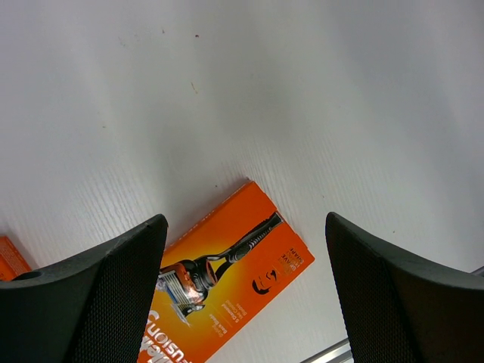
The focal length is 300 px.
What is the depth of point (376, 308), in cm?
8.9
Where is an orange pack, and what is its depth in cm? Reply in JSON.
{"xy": [239, 257], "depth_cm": 26.6}
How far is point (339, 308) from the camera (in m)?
0.32
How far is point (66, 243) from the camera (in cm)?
25.3
